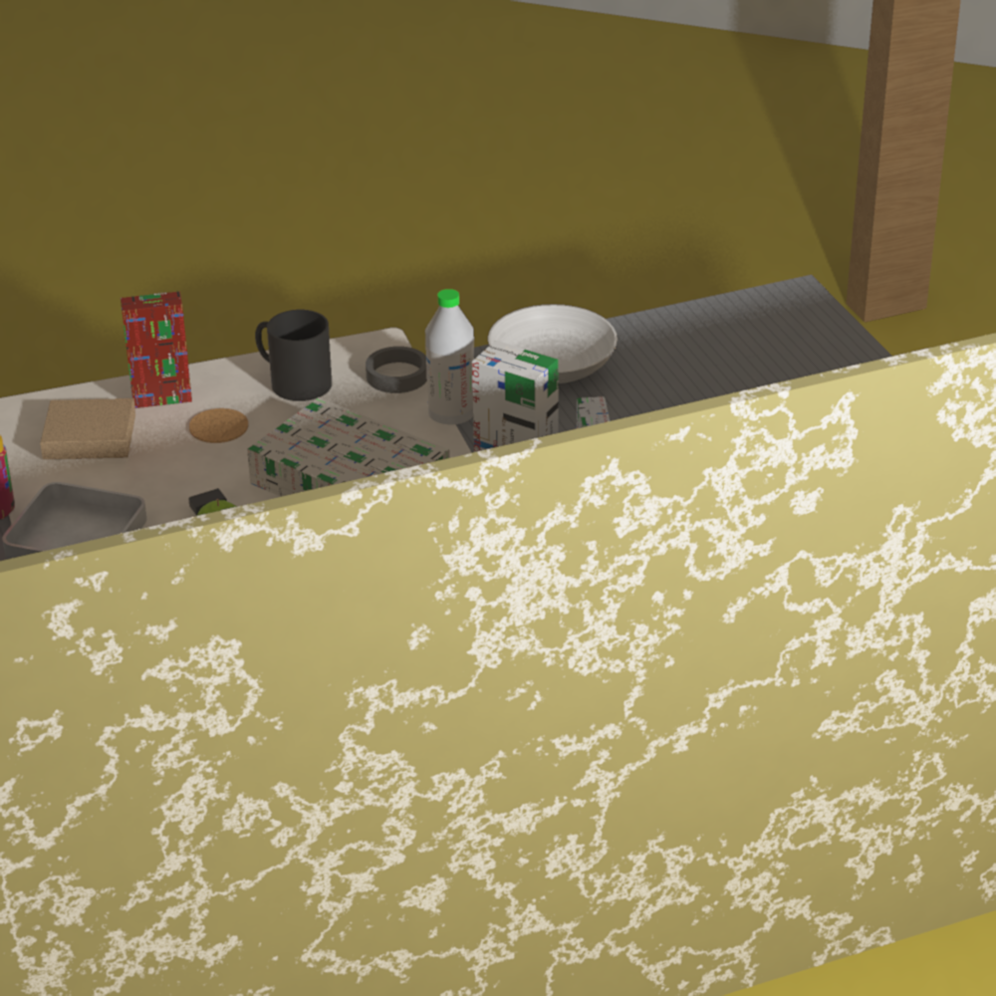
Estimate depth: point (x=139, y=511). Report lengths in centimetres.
about 315 centimetres
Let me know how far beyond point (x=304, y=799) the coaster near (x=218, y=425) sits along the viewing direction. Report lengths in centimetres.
about 53 centimetres
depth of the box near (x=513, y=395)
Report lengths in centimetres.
about 320 centimetres
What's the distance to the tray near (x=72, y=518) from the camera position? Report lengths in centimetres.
about 318 centimetres
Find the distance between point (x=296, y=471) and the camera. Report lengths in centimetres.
about 317 centimetres
